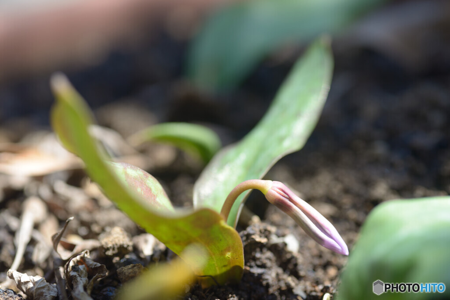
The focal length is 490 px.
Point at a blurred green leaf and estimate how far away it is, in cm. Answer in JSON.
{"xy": [141, 207], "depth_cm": 13.2}
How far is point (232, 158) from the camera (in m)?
0.201
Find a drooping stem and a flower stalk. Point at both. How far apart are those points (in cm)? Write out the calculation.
Drooping stem: at (241, 190), depth ≈ 16.3 cm
Flower stalk: at (293, 211), depth ≈ 15.7 cm
Difference across the image ≈ 1.8 cm
Depth difference = 16.3 − 15.7 = 0.6 cm
Straight-line distance = √(difference across the image² + depth difference²) = √(1.8² + 0.6²) = 1.9 cm
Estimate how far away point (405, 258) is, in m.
0.141
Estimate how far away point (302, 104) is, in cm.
20.2
